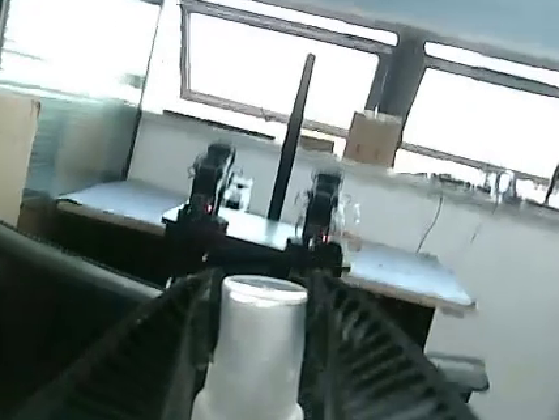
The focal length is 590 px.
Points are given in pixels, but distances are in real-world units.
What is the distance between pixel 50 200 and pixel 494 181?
1374 millimetres

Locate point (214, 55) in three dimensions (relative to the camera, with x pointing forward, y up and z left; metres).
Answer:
(1.980, 0.522, 0.219)

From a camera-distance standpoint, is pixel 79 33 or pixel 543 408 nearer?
pixel 79 33

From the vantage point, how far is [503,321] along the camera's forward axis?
1.990 metres

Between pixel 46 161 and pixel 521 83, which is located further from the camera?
pixel 521 83

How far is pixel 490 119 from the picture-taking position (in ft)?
6.316

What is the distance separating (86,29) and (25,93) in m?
0.261

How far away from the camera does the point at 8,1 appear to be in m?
1.012

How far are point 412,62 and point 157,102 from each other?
86.5cm

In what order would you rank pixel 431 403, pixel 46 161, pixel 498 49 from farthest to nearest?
1. pixel 498 49
2. pixel 46 161
3. pixel 431 403

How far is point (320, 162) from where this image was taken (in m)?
1.960

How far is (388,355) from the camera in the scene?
0.334 feet

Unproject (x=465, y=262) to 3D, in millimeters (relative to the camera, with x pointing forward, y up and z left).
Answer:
(1981, -175, -625)

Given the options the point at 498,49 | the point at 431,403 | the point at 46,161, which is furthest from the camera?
the point at 498,49

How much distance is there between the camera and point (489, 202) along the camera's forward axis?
1.948 m

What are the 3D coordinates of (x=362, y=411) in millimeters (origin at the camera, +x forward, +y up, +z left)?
(90, -30, -13)

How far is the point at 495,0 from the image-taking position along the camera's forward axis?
1811 millimetres

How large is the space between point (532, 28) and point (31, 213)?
1.531 meters

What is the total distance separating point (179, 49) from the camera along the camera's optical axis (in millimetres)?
1988

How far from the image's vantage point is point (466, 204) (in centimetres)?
195.9

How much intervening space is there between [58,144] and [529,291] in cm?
153.5

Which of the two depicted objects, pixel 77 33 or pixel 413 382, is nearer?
pixel 413 382

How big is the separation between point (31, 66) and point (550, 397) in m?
1.871
